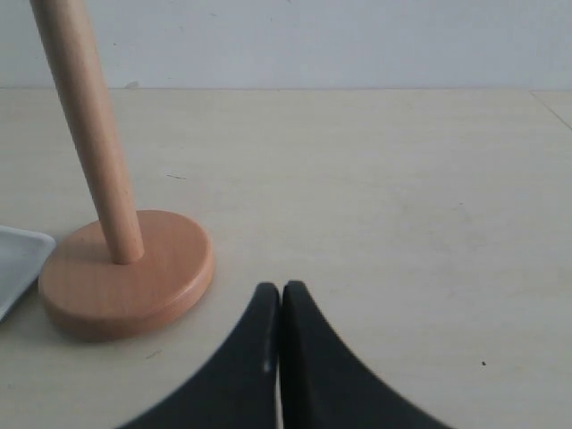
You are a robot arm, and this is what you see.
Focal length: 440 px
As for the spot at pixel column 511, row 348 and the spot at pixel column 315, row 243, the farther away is the spot at pixel column 315, row 243.
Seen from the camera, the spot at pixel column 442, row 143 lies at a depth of 527 millimeters.
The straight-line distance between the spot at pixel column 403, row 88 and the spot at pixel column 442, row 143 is 160 millimeters.
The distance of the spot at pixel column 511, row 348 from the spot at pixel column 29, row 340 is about 330 millimeters.
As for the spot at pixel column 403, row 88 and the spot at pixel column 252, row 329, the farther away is the spot at pixel column 403, row 88.
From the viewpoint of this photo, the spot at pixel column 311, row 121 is 577 millimeters away.
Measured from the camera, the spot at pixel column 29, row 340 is 309 millimeters away.
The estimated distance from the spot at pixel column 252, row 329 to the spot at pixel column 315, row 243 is 299 millimeters.
